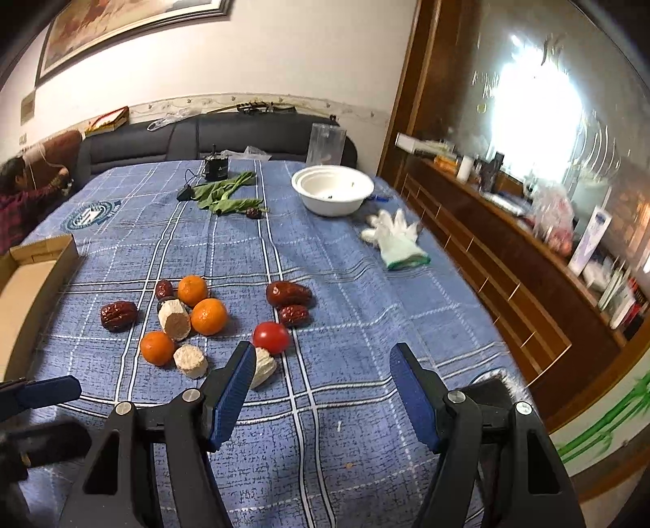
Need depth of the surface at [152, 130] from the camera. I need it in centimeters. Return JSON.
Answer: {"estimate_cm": 98.5}
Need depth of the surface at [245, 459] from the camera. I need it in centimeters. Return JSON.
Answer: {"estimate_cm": 13.8}
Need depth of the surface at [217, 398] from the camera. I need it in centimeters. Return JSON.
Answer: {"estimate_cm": 7.2}
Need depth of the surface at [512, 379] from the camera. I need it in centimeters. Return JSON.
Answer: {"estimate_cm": 21.0}
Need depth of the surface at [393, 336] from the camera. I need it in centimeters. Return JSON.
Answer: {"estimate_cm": 23.7}
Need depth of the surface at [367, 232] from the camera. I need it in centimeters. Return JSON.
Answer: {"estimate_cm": 37.9}
